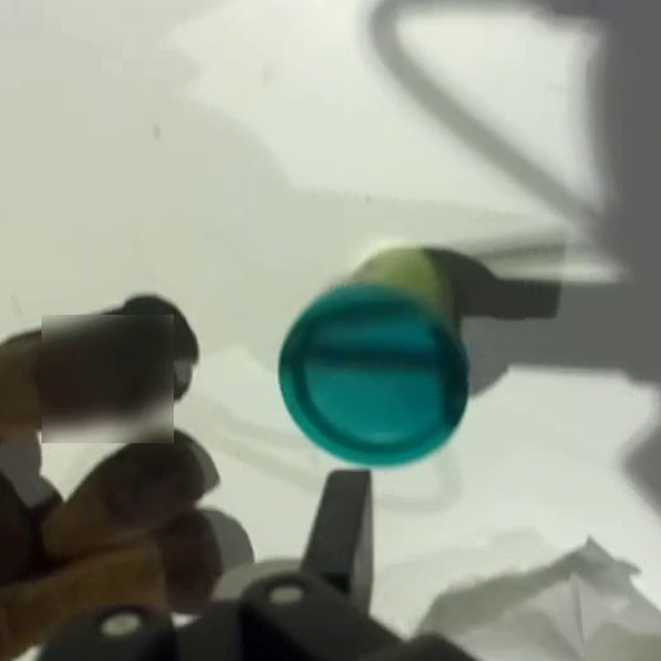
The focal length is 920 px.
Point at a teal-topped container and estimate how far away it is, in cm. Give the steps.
Location: (374, 354)
Edges: (354, 273), (391, 465)
Apparent size = sqrt((391 - 354)^2 + (465 - 273)^2) = 196 px
Actual size ≈ 5.3 cm
Depth = focal length * actual size / apparent size = 920 * 5.3 / 196 = 24.9 cm
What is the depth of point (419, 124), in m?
0.27
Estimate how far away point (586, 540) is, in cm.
32.2
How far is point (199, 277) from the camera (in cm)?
29.5
